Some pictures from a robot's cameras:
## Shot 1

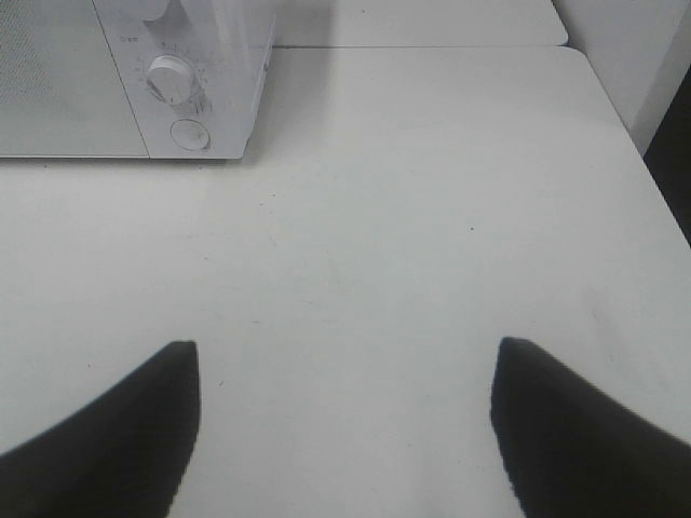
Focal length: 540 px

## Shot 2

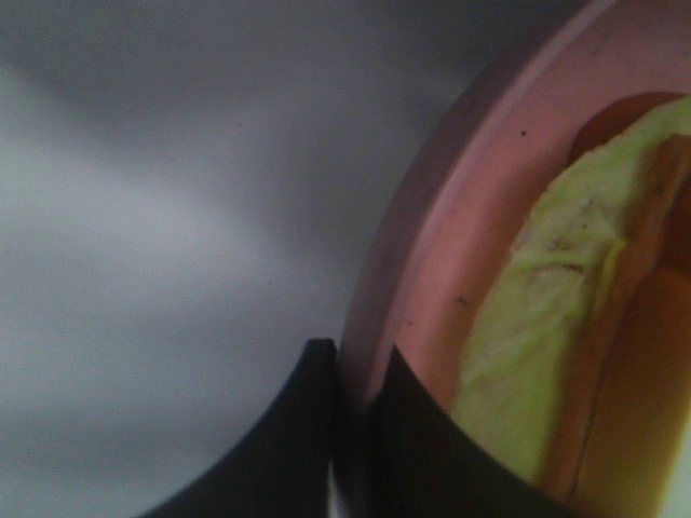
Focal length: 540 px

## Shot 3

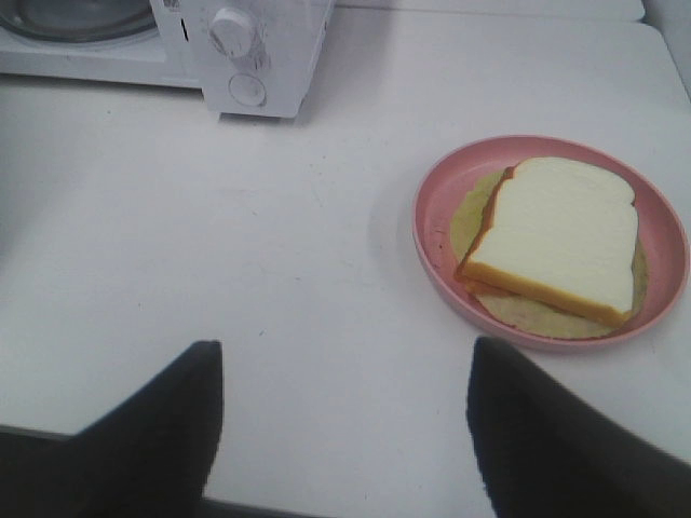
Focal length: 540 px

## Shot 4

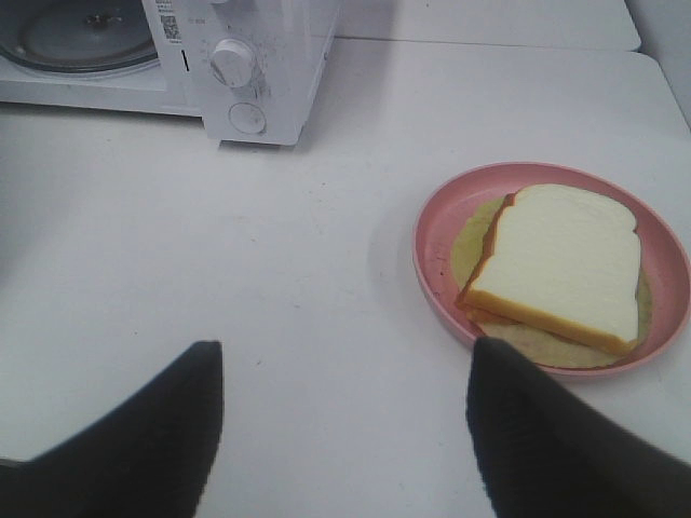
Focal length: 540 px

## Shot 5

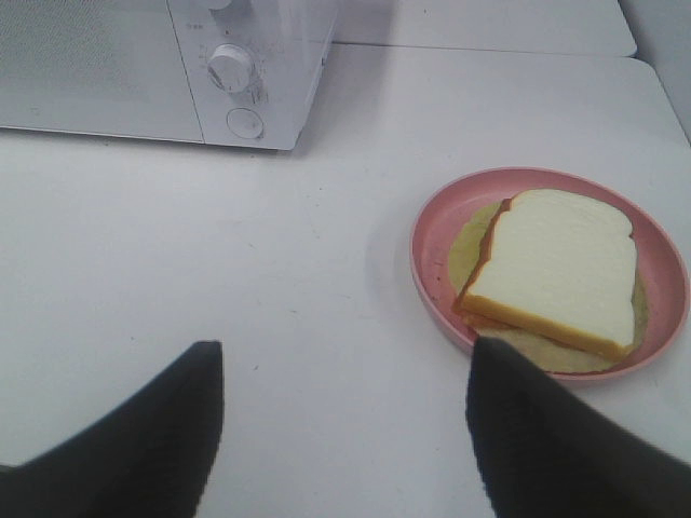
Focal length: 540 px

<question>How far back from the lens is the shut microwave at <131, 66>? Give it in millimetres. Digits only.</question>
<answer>495</answer>
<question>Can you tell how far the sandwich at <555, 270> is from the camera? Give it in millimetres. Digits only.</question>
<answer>390</answer>
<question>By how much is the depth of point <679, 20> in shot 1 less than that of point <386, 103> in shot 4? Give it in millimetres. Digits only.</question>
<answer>120</answer>
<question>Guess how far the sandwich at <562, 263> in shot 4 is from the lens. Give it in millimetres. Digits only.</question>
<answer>390</answer>
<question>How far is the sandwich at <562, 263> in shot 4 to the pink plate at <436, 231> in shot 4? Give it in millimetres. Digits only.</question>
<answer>113</answer>
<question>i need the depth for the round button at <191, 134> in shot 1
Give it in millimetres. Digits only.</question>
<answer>512</answer>
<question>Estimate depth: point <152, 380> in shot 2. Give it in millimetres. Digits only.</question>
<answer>230</answer>
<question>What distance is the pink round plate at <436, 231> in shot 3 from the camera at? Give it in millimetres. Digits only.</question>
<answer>462</answer>
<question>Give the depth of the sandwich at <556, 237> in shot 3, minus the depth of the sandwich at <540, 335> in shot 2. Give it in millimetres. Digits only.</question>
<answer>275</answer>
